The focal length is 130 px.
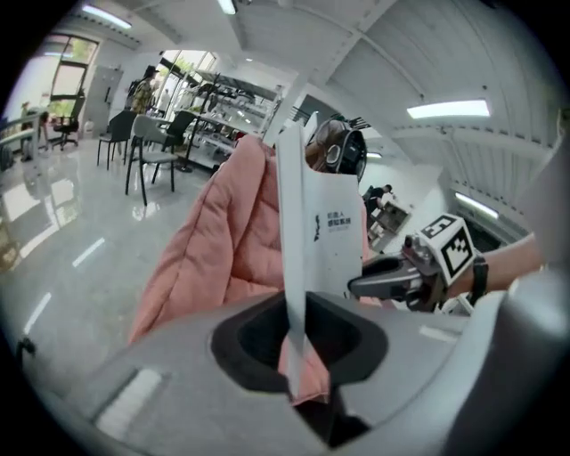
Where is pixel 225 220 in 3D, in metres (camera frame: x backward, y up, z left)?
(-0.349, 0.017, 0.174)

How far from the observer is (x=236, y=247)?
1.392 feet

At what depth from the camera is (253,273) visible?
447 millimetres

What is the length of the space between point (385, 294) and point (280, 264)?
401 mm

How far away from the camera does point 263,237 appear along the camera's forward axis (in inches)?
19.31

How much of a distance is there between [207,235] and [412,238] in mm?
411

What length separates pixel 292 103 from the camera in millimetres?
2150

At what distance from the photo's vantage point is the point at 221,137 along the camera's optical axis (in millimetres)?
2108

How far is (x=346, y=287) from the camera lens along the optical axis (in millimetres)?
172

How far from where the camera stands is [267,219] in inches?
19.78

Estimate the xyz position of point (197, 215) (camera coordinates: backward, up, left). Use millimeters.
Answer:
(-287, 25, 221)

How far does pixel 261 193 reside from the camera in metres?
0.494

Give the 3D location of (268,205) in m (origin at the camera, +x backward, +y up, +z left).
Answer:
(-0.508, 0.081, 0.079)

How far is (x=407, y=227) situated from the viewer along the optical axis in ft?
9.065
